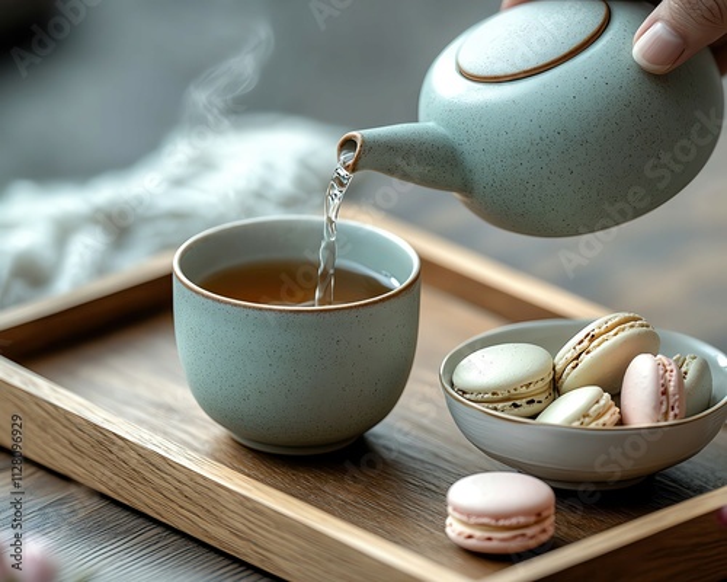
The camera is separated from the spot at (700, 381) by 74.2 cm.
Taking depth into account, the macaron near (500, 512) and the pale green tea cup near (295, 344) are 10.7 cm apart.
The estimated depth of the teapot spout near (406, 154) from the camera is 75.5 cm.
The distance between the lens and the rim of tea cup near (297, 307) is 73.7 cm.
